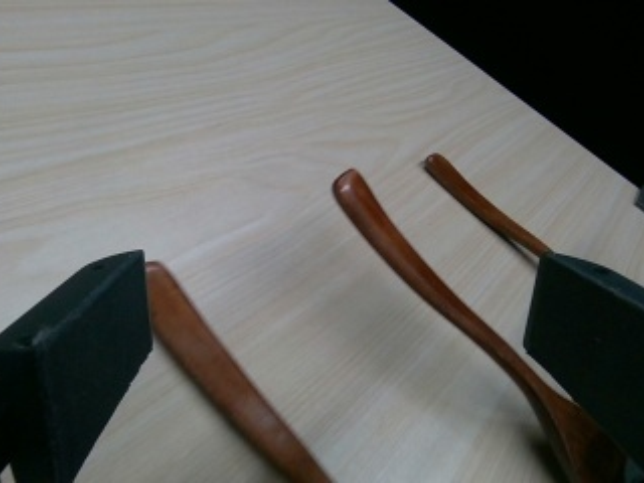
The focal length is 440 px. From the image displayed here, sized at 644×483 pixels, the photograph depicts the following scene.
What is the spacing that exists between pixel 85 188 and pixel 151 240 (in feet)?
0.11

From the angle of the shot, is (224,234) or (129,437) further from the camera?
(224,234)

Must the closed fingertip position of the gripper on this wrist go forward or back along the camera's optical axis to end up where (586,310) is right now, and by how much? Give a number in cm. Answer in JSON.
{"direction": "back", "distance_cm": 3.0}

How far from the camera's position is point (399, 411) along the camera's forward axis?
0.16m

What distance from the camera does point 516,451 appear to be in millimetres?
168

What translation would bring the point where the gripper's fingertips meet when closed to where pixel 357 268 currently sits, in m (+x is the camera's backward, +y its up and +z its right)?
(-0.082, -0.005, 0.012)

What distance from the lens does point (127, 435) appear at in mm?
119

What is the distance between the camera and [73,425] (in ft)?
0.21

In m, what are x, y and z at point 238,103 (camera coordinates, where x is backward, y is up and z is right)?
(-0.241, 0.077, -0.047)

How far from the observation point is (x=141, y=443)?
120 mm

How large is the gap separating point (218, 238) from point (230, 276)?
0.74 inches

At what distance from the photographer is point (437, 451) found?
0.508 feet

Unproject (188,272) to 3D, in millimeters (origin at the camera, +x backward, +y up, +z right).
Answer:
(-161, -12, -50)

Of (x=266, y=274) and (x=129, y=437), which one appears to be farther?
(x=266, y=274)

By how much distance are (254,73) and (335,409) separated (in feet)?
0.68

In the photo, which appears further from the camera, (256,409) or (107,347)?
(256,409)

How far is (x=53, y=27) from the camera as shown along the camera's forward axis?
22.1 cm

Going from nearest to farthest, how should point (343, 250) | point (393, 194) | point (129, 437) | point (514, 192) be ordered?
point (129, 437) < point (343, 250) < point (393, 194) < point (514, 192)

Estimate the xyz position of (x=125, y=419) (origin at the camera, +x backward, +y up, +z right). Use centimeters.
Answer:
(-12.2, -5.1, -5.6)

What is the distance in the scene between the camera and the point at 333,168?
0.780 ft

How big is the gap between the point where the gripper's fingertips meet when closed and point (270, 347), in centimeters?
5.5

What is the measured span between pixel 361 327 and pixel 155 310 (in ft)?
0.26

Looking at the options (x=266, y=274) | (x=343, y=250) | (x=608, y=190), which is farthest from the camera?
(x=608, y=190)

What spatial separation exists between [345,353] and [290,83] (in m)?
0.18

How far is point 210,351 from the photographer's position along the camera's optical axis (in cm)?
13.8

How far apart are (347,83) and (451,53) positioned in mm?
179

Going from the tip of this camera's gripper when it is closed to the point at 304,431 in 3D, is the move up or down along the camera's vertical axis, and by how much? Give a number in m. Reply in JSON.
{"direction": "down", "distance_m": 0.054}
